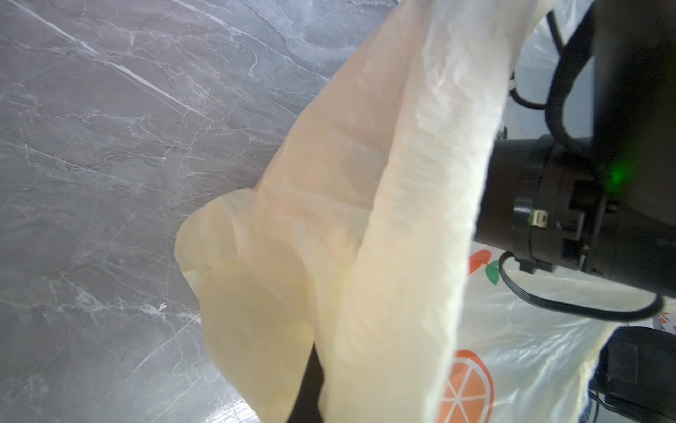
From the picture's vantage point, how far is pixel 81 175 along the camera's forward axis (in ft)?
0.831

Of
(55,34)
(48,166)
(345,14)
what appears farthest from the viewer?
(345,14)

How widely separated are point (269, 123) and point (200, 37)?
14.3 cm

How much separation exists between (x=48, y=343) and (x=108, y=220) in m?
0.113

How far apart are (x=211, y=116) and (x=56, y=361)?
27.4cm

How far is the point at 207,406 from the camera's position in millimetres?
240

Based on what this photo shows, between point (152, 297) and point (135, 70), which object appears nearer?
point (152, 297)

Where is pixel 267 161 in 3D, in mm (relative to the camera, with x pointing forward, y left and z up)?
(306, 81, 54)

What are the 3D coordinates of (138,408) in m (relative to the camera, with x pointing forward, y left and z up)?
(0.227, 0.182, -0.181)

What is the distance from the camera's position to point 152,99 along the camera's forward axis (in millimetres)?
287

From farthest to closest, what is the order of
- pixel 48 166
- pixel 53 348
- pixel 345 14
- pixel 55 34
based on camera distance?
pixel 345 14
pixel 55 34
pixel 48 166
pixel 53 348

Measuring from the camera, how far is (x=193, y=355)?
0.806 feet

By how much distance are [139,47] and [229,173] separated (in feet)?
0.616

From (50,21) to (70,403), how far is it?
0.387m

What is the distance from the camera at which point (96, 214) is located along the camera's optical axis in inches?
9.81

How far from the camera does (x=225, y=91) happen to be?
0.312 metres

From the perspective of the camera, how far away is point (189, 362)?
24.4cm

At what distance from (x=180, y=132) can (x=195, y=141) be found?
0.020 meters

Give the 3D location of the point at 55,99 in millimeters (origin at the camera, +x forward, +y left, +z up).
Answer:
(262, 303, 111)

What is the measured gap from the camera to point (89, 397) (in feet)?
0.721

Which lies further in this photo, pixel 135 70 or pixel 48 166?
pixel 135 70

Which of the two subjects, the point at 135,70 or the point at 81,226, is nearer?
the point at 81,226

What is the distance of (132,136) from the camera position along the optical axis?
0.273 metres
